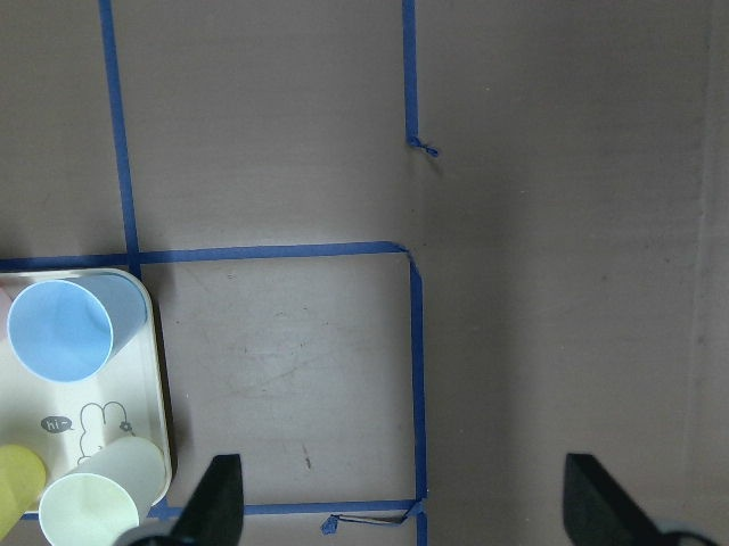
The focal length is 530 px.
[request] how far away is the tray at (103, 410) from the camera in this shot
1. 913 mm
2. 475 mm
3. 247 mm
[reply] 2.
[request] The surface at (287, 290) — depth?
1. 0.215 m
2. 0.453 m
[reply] 2.
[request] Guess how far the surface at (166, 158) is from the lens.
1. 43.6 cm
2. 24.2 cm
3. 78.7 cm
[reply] 1.
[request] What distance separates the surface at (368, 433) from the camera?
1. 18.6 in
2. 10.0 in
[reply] 1.
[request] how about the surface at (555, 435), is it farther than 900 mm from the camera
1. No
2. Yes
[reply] 1.
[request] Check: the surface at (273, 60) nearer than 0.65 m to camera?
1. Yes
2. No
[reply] 1.
